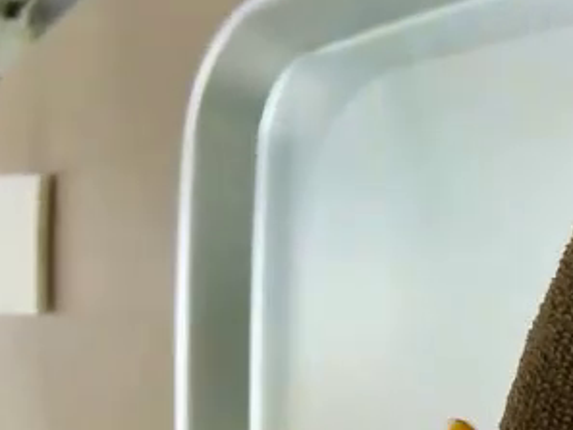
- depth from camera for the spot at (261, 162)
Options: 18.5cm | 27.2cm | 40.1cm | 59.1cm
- 27.2cm
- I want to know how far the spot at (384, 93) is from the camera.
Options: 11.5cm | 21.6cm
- 21.6cm
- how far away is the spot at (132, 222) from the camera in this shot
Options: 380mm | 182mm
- 380mm
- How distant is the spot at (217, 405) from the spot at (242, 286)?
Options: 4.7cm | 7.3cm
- 4.7cm
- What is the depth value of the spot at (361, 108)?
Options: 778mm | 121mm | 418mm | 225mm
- 225mm
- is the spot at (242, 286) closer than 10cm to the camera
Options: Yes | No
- No
